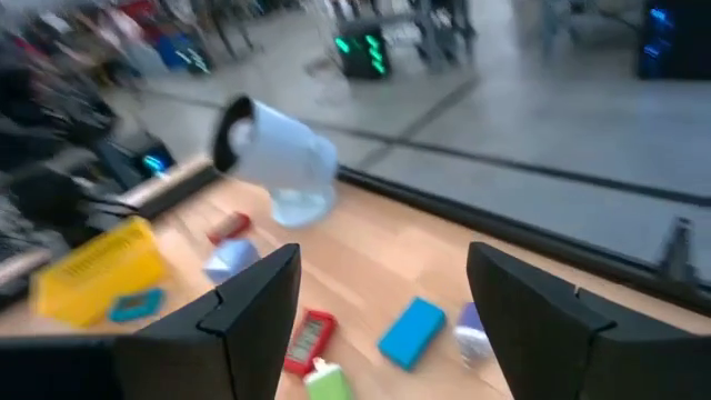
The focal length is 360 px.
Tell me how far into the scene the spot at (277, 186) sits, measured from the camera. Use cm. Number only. 49
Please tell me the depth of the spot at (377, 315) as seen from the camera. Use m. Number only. 0.37
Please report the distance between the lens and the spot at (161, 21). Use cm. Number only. 453
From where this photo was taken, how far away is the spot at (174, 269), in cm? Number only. 53
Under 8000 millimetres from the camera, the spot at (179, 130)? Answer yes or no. Yes
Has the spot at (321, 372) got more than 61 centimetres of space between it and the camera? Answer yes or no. No
